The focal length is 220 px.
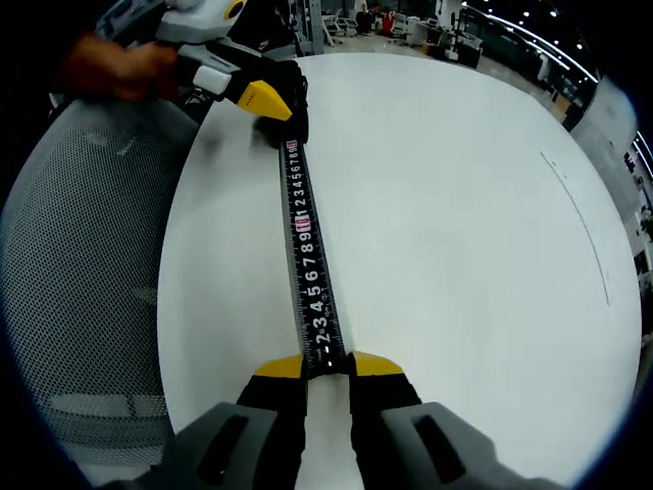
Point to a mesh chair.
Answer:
[93,256]

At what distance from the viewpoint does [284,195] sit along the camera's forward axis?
17.4 centimetres

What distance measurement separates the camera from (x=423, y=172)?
18.8cm

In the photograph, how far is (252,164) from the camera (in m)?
0.202

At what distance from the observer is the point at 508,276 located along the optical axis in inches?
5.55

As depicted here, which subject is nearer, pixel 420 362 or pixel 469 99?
pixel 420 362

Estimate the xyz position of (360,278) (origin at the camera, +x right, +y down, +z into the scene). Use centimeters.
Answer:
(2.1, 1.8, 14.9)

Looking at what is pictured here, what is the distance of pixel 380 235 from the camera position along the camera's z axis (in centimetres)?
16.2

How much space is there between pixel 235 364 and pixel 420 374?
128mm

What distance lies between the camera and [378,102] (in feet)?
0.813

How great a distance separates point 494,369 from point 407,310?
0.093m

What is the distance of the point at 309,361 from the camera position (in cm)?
11.1

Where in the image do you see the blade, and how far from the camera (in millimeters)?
(304, 230), 151 millimeters

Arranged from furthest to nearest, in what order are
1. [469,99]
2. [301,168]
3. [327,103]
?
[469,99], [327,103], [301,168]

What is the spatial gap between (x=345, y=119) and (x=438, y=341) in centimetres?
25.1

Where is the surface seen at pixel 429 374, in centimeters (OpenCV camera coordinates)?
(6.7, 8.2, 11.8)

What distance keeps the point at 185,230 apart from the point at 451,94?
0.474 metres

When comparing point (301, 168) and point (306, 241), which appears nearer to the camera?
point (306, 241)

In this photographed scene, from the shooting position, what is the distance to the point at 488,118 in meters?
0.247
